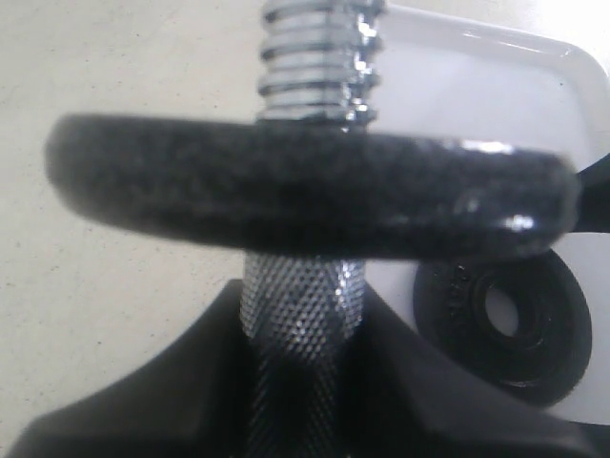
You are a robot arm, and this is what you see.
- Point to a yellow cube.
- I can't find the yellow cube in this picture.
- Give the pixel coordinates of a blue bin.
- This photo doesn't show any blue bin.
